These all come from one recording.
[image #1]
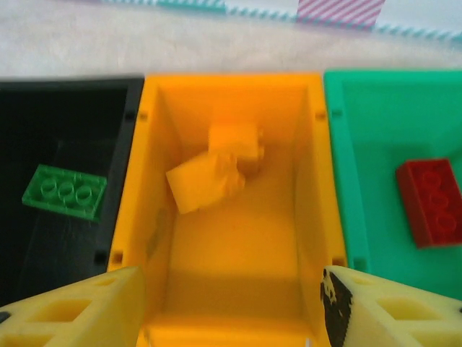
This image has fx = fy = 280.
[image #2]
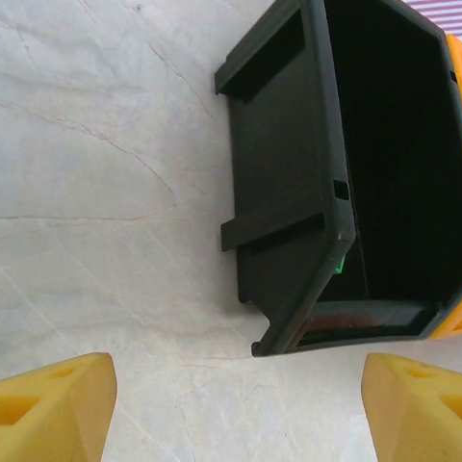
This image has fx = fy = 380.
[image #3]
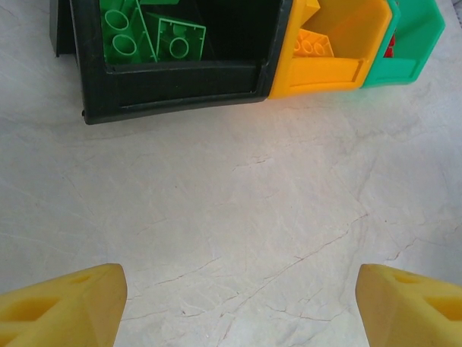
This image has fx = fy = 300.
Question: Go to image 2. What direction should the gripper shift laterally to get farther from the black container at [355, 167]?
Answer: left

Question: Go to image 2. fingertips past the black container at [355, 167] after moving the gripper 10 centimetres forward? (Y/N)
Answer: N

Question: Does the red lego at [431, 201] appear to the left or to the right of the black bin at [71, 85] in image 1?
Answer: right

